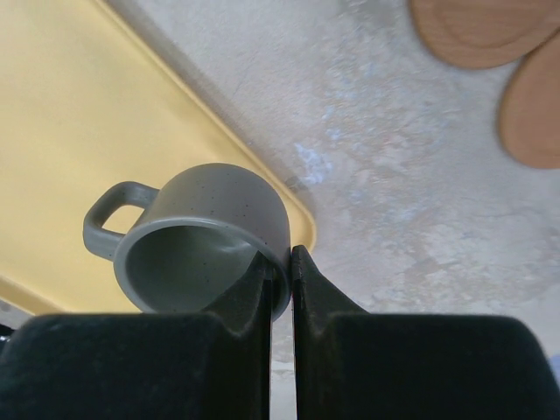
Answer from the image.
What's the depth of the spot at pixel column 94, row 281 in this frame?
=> ~0.264 m
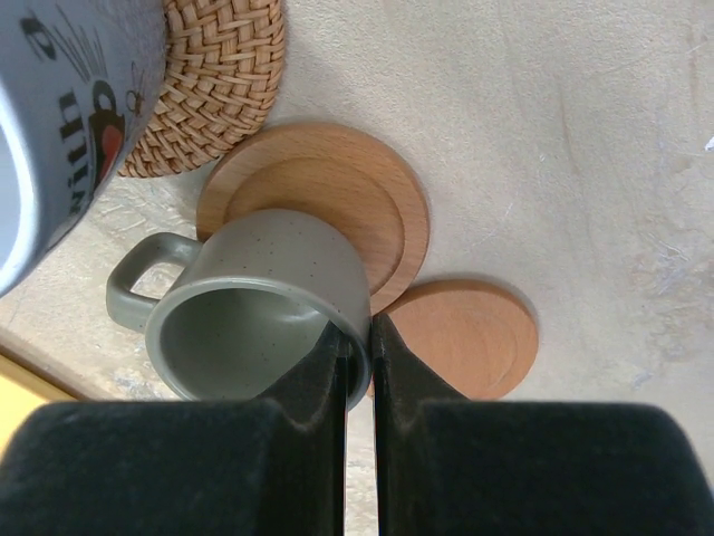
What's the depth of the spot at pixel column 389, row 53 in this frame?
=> ~0.138 m
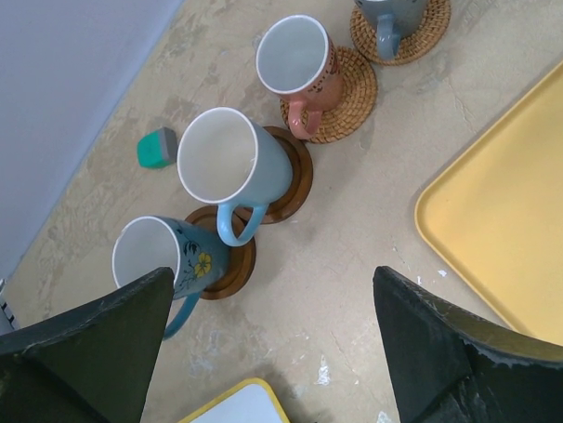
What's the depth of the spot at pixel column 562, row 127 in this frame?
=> ~0.296 m
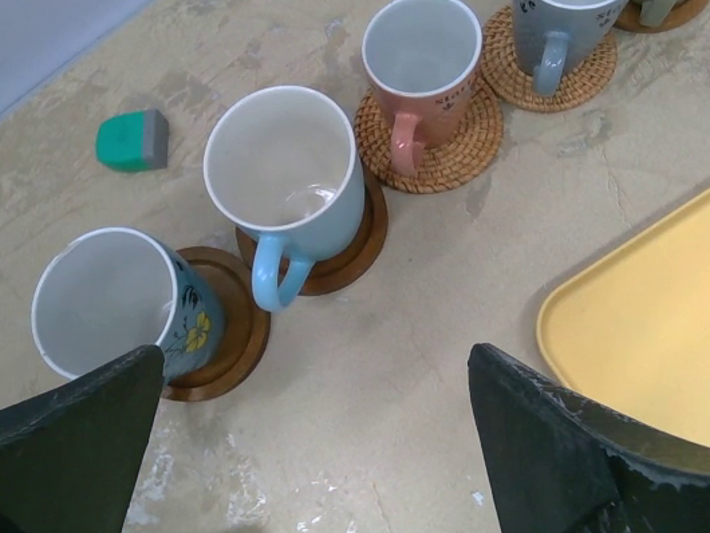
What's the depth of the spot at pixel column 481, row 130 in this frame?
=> ~0.373 m
